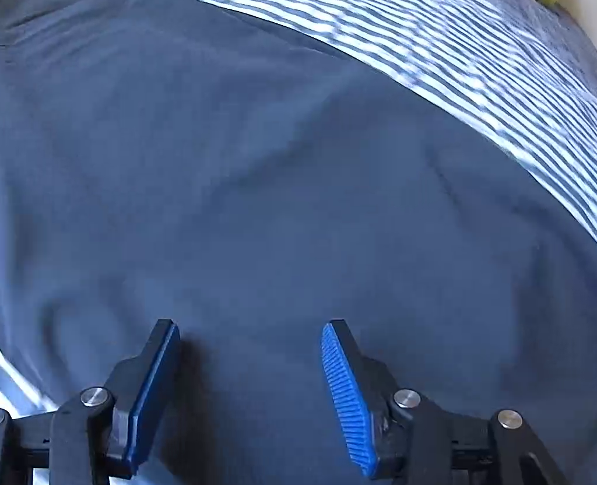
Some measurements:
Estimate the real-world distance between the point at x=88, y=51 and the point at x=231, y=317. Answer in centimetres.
Best guess: 21.3 cm.
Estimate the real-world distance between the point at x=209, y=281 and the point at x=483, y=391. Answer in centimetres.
Best guess: 13.4 cm.
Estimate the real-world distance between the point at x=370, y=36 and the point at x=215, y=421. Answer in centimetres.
Best guess: 30.5 cm.
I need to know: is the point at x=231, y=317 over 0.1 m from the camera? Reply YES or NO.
YES.
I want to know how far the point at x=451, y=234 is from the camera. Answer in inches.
Approximately 6.9 in.
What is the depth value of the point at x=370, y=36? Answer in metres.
About 0.274 m from the camera.
